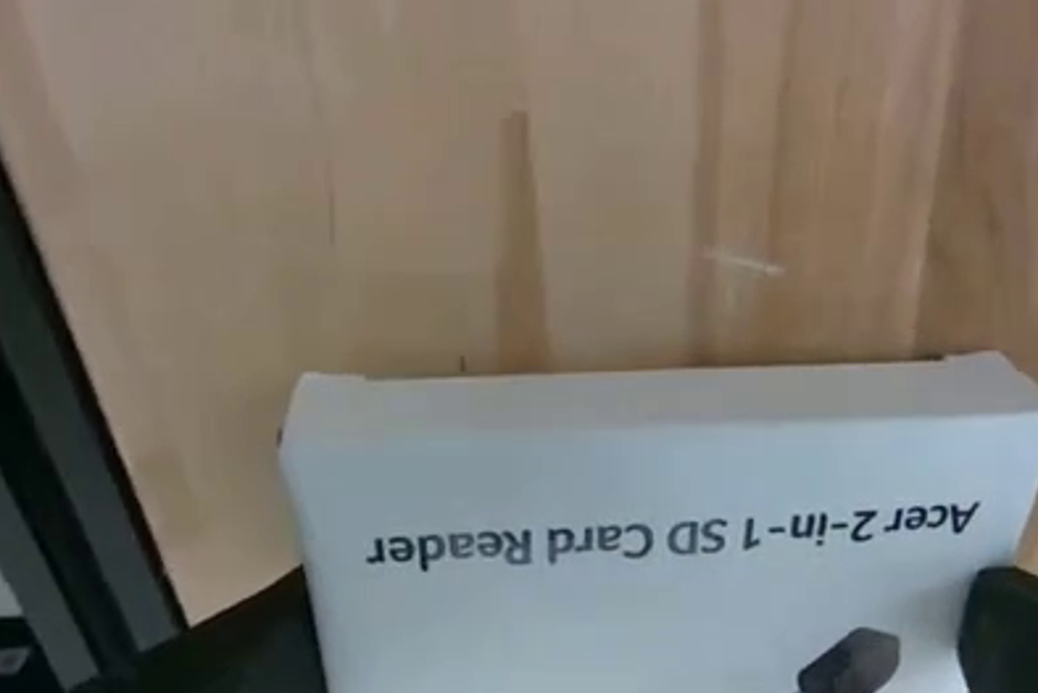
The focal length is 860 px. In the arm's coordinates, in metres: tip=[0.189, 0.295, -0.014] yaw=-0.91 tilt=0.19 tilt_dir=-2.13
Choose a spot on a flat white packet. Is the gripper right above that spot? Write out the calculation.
Flat white packet: at (659, 638)
Going straight down, the gripper lands at: (674, 612)
Error right in the image ~ -0.003 m
Error up in the image ~ 0.002 m
Image right, in the arm's axes = (cos(yaw), sin(yaw)) = (cos(-0.91), sin(-0.91)) = (0.614, -0.790)
Image up, in the arm's axes = (-sin(yaw), cos(yaw)) = (0.790, 0.614)
Move = error right * image right + error up * image up = -0.003 * (0.614, -0.790) + 0.002 * (0.790, 0.614) = (0.000, 0.004) m
Target = tip + move = (0.189, 0.295) + (0.000, 0.004) = (0.189, 0.299) m
Distance to move = sqrt(0.000**2 + 0.004**2) = 0.004 m
Lined up (within 0.02 m)? 0.004 < 0.02, so yes
